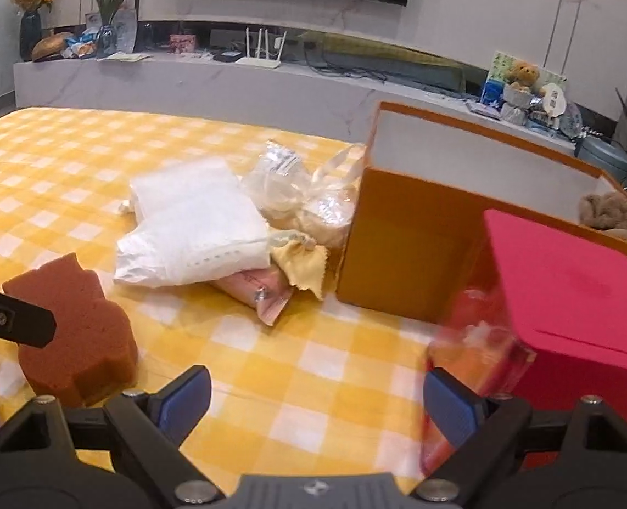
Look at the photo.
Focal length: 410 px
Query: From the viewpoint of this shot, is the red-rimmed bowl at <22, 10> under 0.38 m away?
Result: There isn't a red-rimmed bowl in this view.
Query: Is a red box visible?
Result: Yes.
